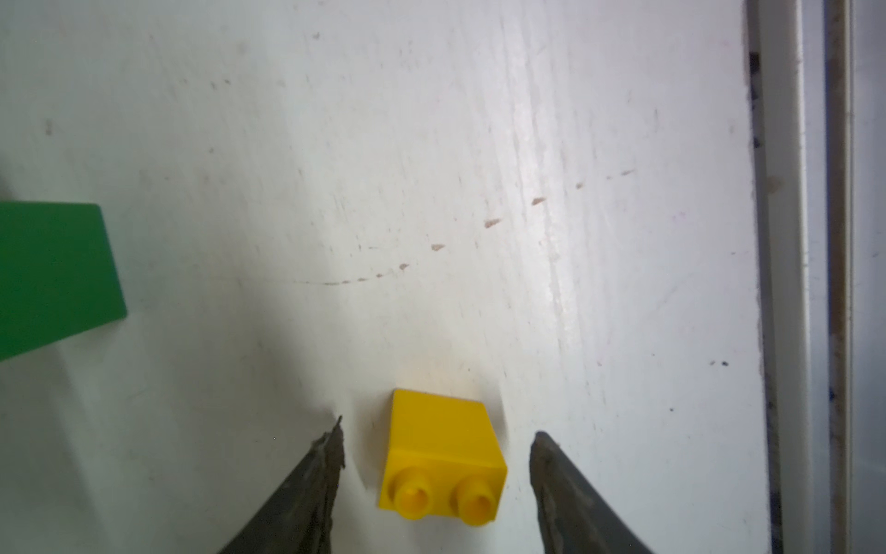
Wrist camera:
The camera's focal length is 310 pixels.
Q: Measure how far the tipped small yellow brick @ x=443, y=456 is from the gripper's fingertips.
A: 0.7 in
